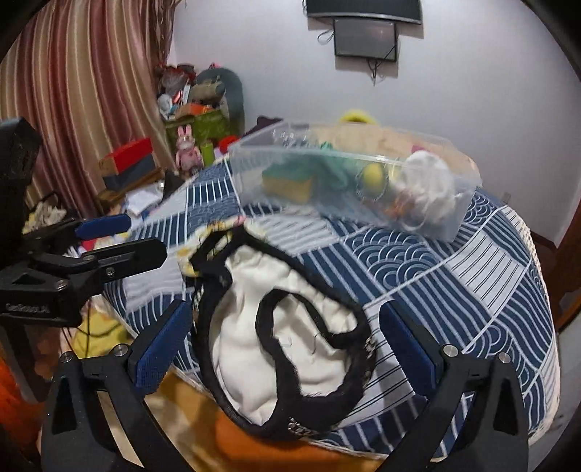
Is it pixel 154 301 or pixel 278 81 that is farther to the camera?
pixel 278 81

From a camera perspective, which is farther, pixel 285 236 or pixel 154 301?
pixel 285 236

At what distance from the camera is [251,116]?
5.312ft

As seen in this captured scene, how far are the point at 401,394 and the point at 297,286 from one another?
8.8 cm

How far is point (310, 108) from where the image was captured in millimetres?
1400

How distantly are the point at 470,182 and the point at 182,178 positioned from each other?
0.838m

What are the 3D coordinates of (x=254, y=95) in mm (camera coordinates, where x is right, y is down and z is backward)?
(-228, -1142, -1480)

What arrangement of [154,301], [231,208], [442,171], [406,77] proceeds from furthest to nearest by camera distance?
[406,77] > [231,208] > [154,301] > [442,171]

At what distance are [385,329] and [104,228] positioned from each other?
22.4cm

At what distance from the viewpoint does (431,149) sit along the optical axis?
0.254 meters

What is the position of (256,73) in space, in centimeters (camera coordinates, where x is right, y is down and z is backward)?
(-21.0, -127.3, -134.7)

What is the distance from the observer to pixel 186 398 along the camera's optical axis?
11.2 cm

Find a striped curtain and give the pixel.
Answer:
(73, 90)

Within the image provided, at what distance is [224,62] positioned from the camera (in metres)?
1.350

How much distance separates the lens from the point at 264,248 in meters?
0.141

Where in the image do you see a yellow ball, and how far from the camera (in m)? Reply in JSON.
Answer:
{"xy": [374, 176], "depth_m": 0.176}

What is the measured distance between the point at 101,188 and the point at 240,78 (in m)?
1.301

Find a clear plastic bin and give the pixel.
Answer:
(251, 159)

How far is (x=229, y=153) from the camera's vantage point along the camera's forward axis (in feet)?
0.726

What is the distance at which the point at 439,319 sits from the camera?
0.399 feet
